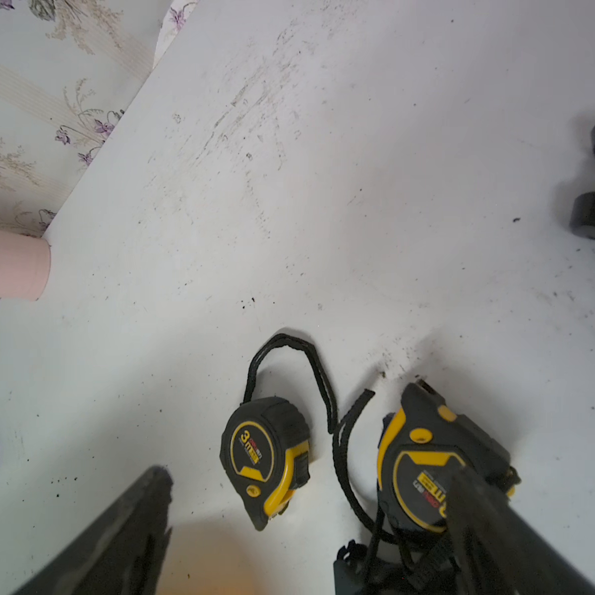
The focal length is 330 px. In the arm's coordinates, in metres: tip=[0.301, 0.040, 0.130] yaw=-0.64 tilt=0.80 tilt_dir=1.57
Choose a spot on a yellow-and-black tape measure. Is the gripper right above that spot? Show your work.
Yellow-and-black tape measure: at (264, 447)
Spot straight below the gripper: (399, 424)
Error right in the image: about -0.088 m
Error up in the image: about -0.023 m
Image right, in the arm's axes = (cos(yaw), sin(yaw)) = (cos(-0.64), sin(-0.64)) = (0.802, -0.597)
Image up, in the arm's axes = (-sin(yaw), cos(yaw)) = (0.597, 0.802)
Move = error right * image right + error up * image up = -0.088 * (0.802, -0.597) + (-0.023) * (0.597, 0.802) = (-0.084, 0.034) m
Target = tip + move = (0.301, 0.040) + (-0.084, 0.034) = (0.217, 0.074) m
Length of the move = sqrt((-0.084)^2 + 0.034^2) = 0.091 m
Lined up (within 0.02 m)? 0.091 >= 0.02, so no
